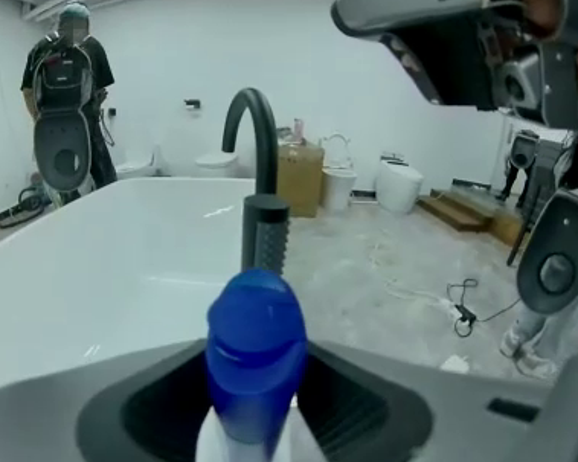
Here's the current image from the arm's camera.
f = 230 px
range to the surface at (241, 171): 100.5 in
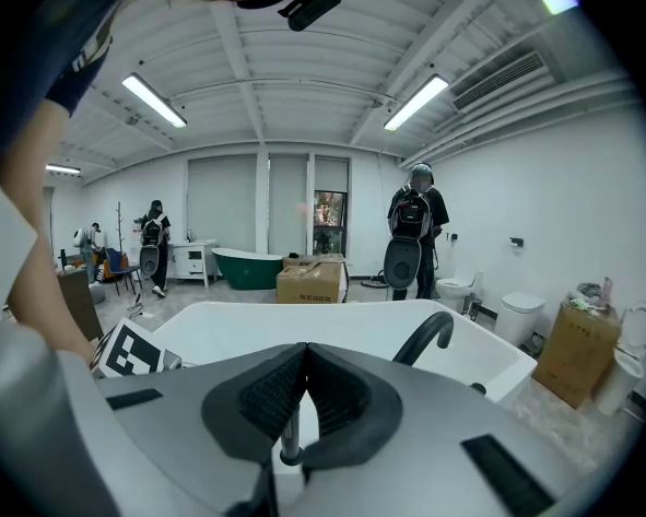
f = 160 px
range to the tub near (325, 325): 33.8 in
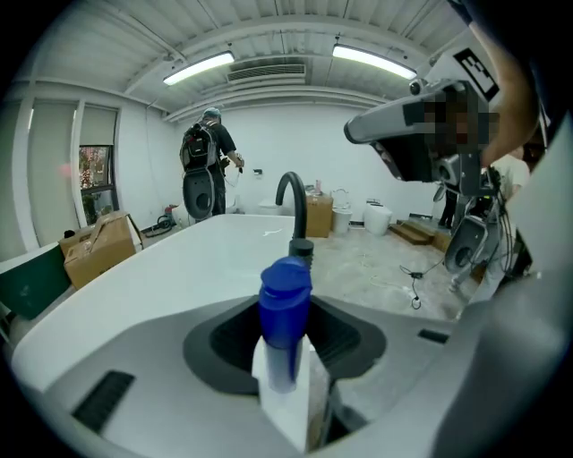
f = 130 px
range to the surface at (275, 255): 42.6 in
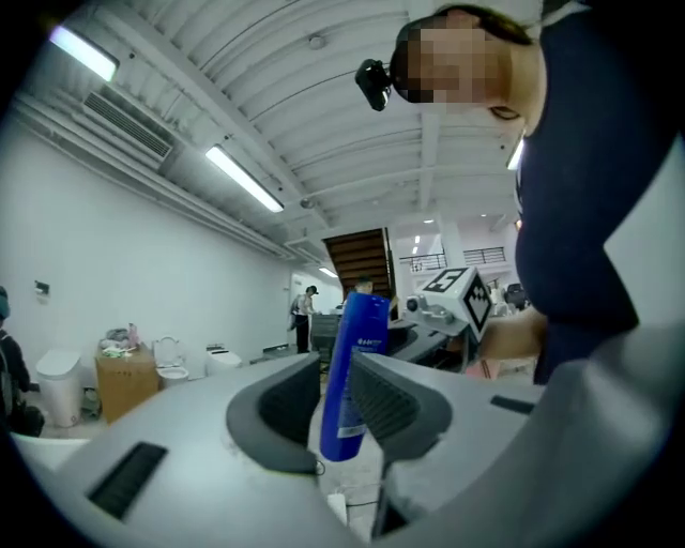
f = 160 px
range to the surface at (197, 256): 75.8 in
